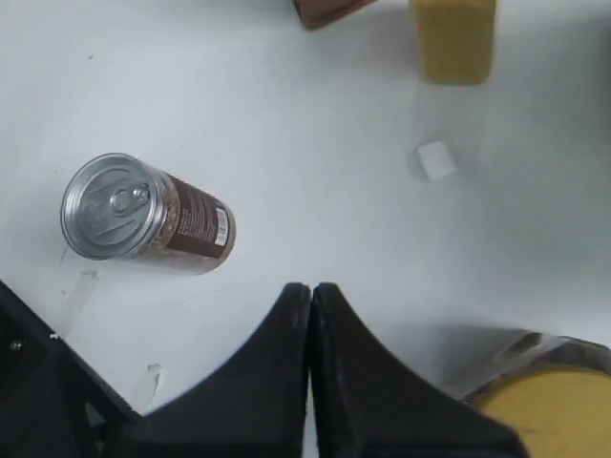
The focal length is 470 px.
From the lens, the point at (19, 96) is about 0.534 meters away.
The point at (99, 145) lies at a distance from the point at (357, 76) of about 0.269 meters.
In this image, the depth of the point at (378, 44) is roughly 0.419 meters.
In this image, the depth of the point at (357, 76) is roughly 0.417 meters.
From where the picture was taken, the point at (291, 232) is about 0.399 meters away.
The distance from the camera to the point at (99, 145) comes out to 0.483 meters.
